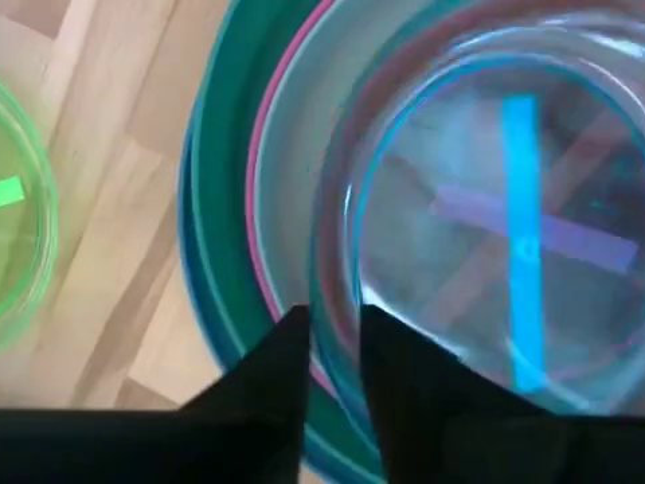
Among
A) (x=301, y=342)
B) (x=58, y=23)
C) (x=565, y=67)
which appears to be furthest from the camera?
(x=58, y=23)

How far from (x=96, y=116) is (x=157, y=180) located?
0.040 m

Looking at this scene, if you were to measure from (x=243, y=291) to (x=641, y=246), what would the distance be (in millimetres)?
143

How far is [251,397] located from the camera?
6.0 cm

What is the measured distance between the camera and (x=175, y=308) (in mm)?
194

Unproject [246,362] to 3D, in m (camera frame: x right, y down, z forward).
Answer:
(-0.013, 0.020, 0.072)

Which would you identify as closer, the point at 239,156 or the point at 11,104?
the point at 239,156

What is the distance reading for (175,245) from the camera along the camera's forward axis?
191 millimetres

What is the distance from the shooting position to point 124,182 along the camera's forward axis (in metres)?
0.189

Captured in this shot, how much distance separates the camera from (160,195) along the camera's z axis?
0.619 ft

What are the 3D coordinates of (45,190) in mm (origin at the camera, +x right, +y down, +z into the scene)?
(-127, -24, 190)

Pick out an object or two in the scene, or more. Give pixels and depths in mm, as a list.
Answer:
- translucent cyan plate (518,242): 165 mm

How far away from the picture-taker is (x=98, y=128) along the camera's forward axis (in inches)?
7.34

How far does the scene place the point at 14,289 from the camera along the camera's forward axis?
195 mm

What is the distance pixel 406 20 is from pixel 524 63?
42 millimetres

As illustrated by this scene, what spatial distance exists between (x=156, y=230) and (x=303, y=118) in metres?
0.085

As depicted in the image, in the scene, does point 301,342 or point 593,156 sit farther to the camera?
point 593,156

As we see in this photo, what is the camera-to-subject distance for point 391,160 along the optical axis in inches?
6.30
